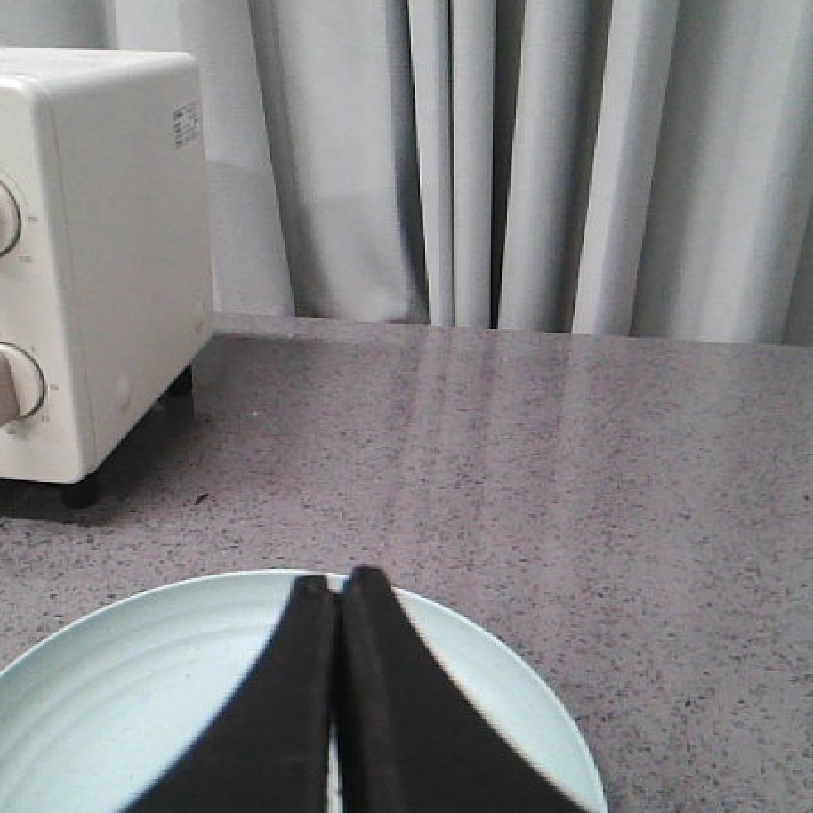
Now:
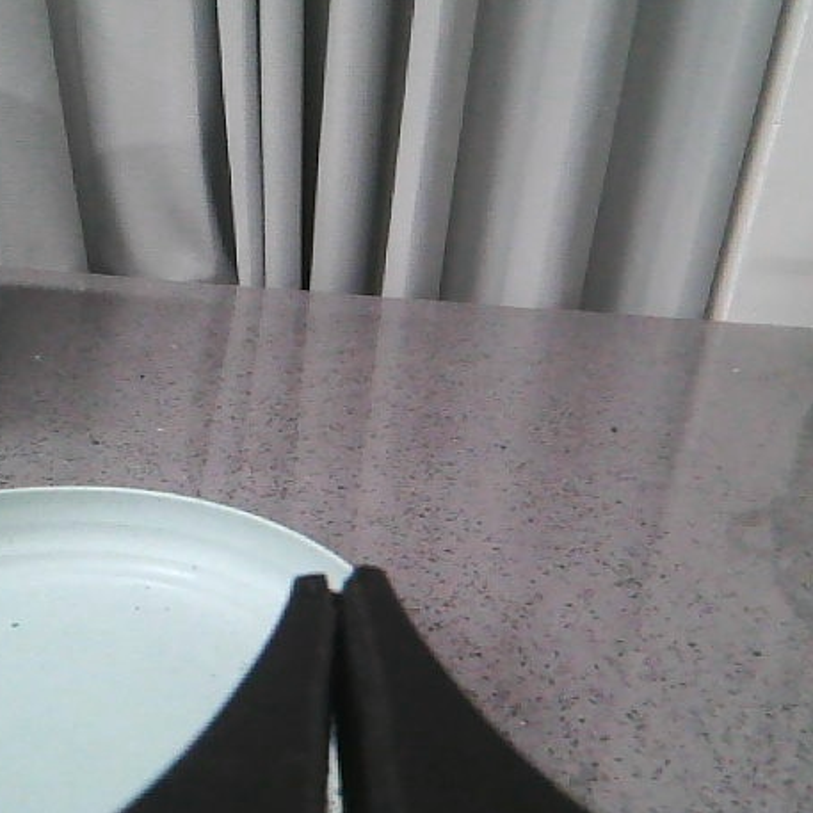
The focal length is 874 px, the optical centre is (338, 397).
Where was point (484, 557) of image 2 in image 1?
[659, 644]
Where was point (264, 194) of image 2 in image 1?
[455, 238]
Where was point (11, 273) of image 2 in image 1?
[230, 319]
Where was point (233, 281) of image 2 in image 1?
[425, 321]
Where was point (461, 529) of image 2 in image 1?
[638, 611]
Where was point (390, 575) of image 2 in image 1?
[567, 659]
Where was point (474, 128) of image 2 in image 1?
[669, 163]
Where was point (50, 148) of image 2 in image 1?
[262, 206]
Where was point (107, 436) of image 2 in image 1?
[315, 500]
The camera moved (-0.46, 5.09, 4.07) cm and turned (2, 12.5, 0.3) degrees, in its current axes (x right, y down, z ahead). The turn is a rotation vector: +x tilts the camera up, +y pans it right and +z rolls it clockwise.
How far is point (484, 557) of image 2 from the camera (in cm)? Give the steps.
Same point in image 1: (659, 644)
Lens distortion: small
With the camera's turn undone = (659, 644) rotated by (-2, -12.5, -0.3) degrees = (459, 662)
Shift in y = 662 − 557 = 105 px
Pixels from centre = 662 − 397 = 265 px
Depth = (focal length × move down − pixels from centre × move ahead) ÷ shift = (874 × 5.09 − 265 × 4.07) ÷ 105 = (4448.66 − 1078.55) ÷ 105 = 3370.11 ÷ 105 = 32.1 cm
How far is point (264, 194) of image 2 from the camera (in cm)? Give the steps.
Same point in image 1: (455, 238)
Lens distortion: small
With the camera's turn undone = (455, 238) rotated by (-2, -12.5, -0.3) degrees = (263, 270)
Shift in y = 270 − 194 = 76 px
Pixels from centre = 270 − 397 = -127 px
Depth = (focal length × move down − pixels from centre × move ahead) ÷ shift = (874 × 5.09 − (-127) × 4.07) ÷ 76 = (4448.66 − (-516.89)) ÷ 76 = 4965.55 ÷ 76 = 65.3 cm
